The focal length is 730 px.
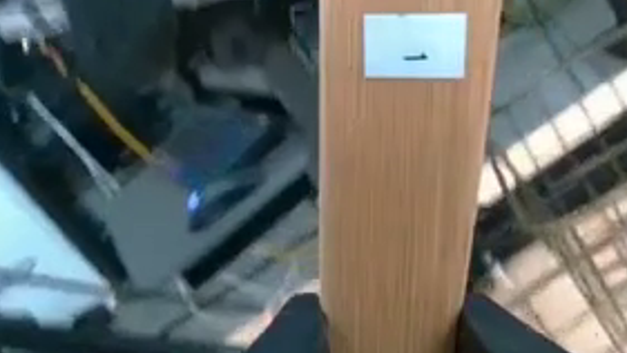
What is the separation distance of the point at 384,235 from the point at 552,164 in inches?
25.75

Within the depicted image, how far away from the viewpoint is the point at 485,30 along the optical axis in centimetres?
8.3

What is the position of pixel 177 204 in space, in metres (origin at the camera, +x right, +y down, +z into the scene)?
(-0.220, 0.046, 1.176)

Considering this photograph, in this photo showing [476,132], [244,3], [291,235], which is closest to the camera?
[476,132]

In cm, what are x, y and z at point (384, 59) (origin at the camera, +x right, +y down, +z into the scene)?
(0.8, -1.4, 8.5)

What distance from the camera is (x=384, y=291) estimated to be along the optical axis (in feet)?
0.308

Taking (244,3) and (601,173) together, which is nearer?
(244,3)

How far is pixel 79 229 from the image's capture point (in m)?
3.647

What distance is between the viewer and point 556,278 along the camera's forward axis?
573mm

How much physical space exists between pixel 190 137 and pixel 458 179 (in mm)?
1322

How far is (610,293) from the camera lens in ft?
1.719

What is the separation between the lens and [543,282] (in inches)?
22.66

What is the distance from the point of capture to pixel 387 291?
0.308 feet

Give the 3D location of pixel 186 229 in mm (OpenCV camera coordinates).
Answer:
(-184, 77, 1054)

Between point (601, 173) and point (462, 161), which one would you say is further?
point (601, 173)

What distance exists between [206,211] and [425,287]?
36.66 inches

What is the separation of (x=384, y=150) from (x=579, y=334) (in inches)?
18.88

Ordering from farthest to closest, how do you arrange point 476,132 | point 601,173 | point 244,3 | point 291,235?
1. point 291,235
2. point 601,173
3. point 244,3
4. point 476,132

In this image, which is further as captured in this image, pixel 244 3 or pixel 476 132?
pixel 244 3

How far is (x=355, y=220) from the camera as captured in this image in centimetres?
9.2

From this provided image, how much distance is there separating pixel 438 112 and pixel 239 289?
2.880 feet

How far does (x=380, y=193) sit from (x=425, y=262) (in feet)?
0.036

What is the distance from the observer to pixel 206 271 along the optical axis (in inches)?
38.03
